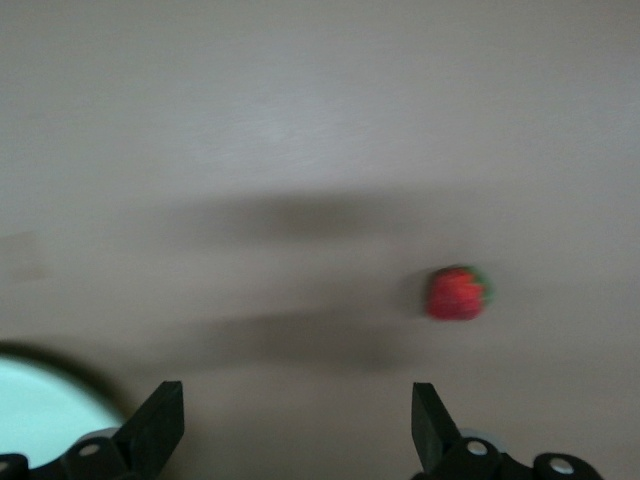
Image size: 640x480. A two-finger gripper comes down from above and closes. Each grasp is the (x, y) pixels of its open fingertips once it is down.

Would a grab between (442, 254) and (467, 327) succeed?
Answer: Yes

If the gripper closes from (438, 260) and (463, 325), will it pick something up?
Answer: Yes

